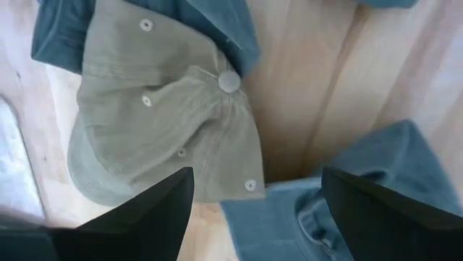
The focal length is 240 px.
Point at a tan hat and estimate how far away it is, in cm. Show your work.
Pixel: (166, 123)
Endpoints: (78, 104), (246, 97)
Span in pixels = √((246 − 78)² + (104 − 97)²) = 168 px
Actual span ≈ 13.3 cm
Depth = focal length × actual span / span in pixels = 240 × 13.3 / 168 = 19.0 cm
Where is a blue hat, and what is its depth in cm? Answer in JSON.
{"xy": [376, 167], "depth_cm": 15.5}
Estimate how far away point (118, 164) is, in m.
0.198
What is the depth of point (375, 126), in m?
0.202
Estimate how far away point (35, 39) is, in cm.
19.4
